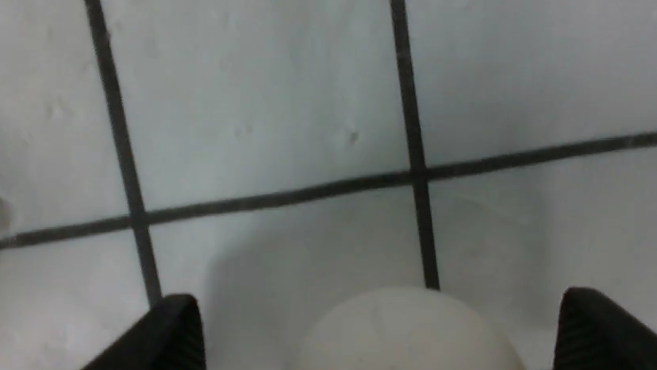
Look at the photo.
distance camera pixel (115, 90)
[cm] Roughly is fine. 12 cm
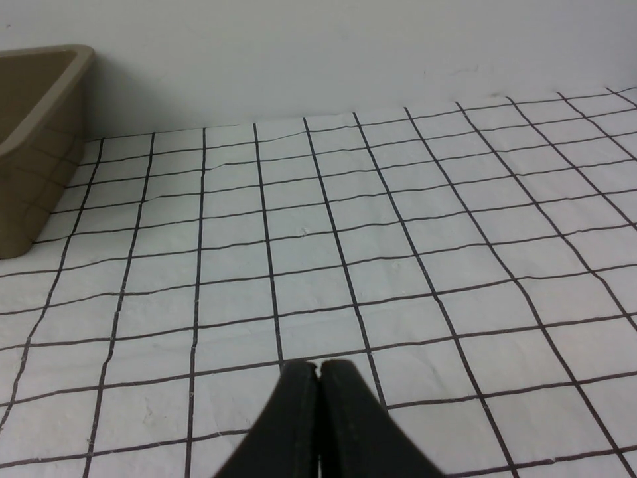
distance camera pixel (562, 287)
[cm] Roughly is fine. 36 cm
